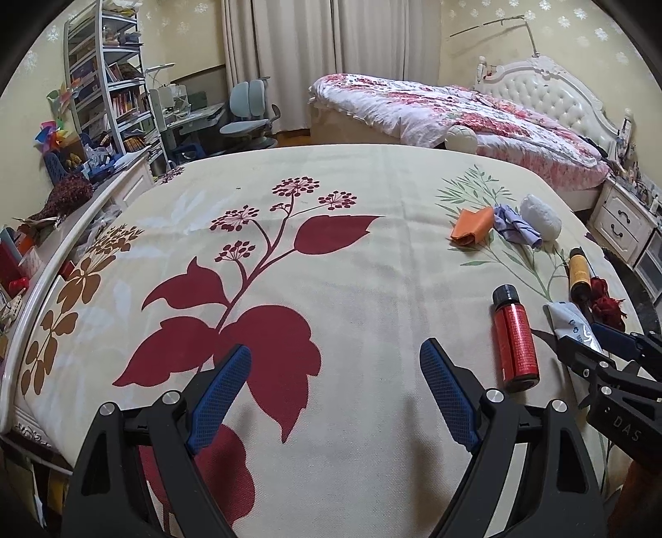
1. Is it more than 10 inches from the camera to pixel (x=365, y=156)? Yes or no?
Yes.
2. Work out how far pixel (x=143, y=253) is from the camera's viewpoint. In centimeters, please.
Pixel (x=143, y=253) sits about 22.2 centimeters away.
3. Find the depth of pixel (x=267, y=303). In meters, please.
0.172 meters from the camera.
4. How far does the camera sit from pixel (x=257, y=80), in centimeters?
Roughly 171.5 centimeters from the viewpoint.
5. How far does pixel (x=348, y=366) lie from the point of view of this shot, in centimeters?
Around 13.7 centimeters.
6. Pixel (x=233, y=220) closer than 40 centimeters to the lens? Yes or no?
Yes.
